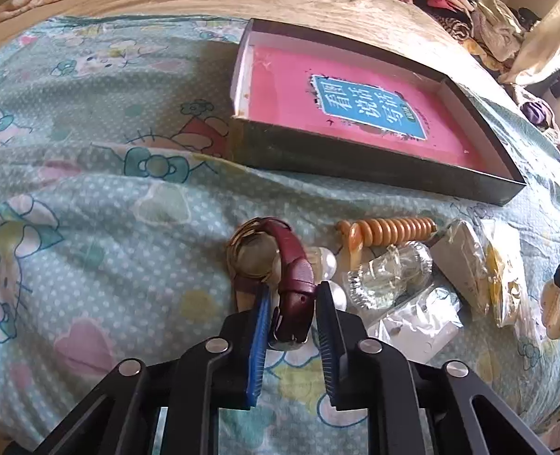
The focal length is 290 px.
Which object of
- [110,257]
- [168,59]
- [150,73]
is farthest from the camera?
[168,59]

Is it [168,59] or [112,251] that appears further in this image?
[168,59]

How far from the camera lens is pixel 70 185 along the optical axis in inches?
5.28

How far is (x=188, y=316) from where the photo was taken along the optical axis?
13.6 cm

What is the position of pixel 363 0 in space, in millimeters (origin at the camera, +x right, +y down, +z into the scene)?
(275, -776, 714)

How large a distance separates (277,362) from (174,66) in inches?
10.52

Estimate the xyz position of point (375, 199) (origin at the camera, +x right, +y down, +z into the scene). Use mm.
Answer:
(64, -19, 184)

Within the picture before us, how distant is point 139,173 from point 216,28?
0.287 metres

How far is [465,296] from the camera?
171 mm

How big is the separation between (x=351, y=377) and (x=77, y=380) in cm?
13.0

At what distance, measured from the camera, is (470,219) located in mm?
214

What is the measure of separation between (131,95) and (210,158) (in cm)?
12.5

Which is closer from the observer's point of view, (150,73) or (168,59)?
(150,73)

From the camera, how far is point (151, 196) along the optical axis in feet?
0.494

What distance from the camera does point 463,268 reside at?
170 millimetres

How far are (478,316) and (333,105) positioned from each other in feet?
0.739

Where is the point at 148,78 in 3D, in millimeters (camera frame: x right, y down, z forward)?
(-121, -134, 215)

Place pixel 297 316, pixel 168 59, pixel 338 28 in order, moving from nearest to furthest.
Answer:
pixel 297 316
pixel 168 59
pixel 338 28

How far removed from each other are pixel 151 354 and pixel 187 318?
0.088 ft

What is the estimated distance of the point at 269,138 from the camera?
0.557 ft

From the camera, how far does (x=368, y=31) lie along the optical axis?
1.550 ft

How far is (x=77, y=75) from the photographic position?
0.208 meters
